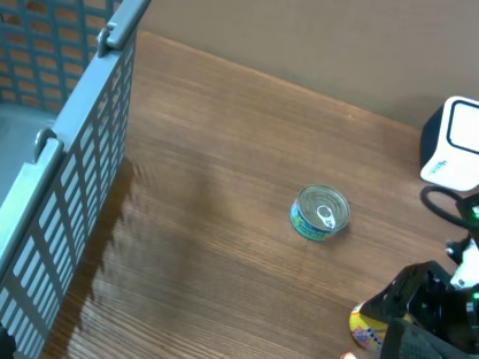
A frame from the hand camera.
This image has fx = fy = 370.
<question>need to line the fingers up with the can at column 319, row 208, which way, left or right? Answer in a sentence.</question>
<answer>For alignment with the can at column 319, row 208, the direction of travel is right.</answer>
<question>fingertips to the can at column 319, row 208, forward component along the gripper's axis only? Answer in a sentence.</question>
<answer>The approach-axis offset between the TCP and the can at column 319, row 208 is 38.7 cm.</answer>
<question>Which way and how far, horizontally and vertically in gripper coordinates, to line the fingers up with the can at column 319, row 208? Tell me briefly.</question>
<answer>Shift 16.7 cm right and 15.3 cm down.</answer>
